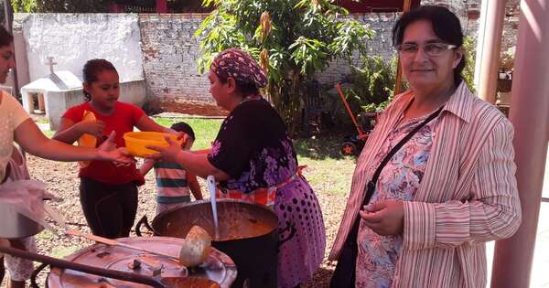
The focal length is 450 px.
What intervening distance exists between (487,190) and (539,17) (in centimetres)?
141

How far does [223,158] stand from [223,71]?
42 cm

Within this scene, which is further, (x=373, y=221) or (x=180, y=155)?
(x=180, y=155)

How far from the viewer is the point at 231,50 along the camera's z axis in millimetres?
2209

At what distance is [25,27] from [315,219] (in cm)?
1226

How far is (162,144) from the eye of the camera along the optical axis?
7.22ft

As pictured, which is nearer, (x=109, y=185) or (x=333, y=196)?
(x=109, y=185)

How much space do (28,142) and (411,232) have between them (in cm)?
180

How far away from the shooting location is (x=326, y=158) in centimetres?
745

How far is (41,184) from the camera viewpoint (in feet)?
7.13

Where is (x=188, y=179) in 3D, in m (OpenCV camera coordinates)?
(-0.69, 0.29, 3.62)

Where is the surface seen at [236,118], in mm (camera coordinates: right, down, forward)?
(-176, -119, 2086)

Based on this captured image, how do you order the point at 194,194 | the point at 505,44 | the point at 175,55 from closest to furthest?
the point at 194,194
the point at 505,44
the point at 175,55

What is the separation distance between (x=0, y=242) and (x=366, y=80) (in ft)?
24.0

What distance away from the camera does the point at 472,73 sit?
7.85 metres

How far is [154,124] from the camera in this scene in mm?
3062

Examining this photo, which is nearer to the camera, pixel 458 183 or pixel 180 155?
pixel 458 183

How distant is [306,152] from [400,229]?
6257 millimetres

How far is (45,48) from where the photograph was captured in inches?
471

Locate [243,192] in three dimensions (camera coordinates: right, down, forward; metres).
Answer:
(-0.15, 0.24, 2.23)

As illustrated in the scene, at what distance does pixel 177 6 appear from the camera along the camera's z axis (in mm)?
16234

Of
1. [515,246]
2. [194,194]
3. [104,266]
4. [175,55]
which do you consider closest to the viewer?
[104,266]

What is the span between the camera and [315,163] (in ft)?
23.4
